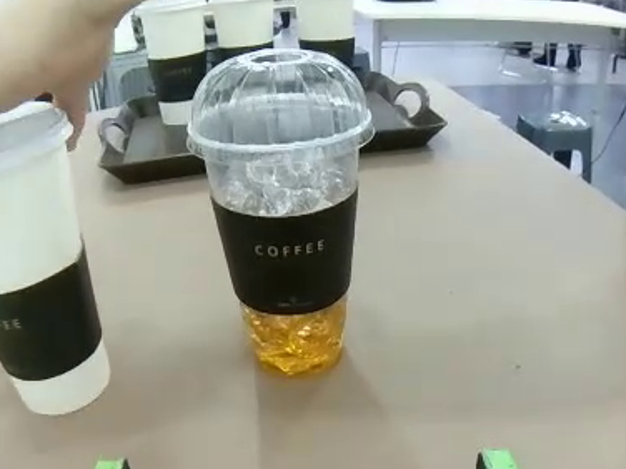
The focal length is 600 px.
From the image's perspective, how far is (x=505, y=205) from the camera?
0.53 m

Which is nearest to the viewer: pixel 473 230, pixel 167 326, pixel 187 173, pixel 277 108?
pixel 277 108

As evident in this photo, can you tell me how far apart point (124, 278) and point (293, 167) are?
0.24m

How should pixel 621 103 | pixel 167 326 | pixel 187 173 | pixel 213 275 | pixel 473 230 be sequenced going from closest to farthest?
pixel 167 326 → pixel 213 275 → pixel 473 230 → pixel 187 173 → pixel 621 103

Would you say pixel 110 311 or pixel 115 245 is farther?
pixel 115 245

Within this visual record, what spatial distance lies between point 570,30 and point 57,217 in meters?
2.07

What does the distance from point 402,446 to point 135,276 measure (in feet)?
0.85

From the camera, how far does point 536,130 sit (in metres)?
2.22

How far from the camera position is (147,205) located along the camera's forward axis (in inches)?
22.75

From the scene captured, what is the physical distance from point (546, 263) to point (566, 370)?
0.415ft

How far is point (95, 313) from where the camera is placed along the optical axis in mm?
331

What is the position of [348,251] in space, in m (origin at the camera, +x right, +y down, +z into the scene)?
(0.019, 0.009, 0.320)

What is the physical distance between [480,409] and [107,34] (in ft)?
0.87

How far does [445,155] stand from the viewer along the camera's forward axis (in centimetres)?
65.1

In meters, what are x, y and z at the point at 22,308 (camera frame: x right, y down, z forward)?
(-0.149, 0.035, 0.283)

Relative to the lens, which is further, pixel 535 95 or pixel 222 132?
pixel 535 95

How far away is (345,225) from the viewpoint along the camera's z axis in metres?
0.30

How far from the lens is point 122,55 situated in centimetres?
217.0

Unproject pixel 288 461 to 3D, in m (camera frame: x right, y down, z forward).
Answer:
(-0.013, 0.113, 0.286)

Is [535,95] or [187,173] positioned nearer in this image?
[187,173]

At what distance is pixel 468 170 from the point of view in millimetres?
610

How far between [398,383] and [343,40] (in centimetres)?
56.7

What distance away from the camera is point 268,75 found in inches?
10.54
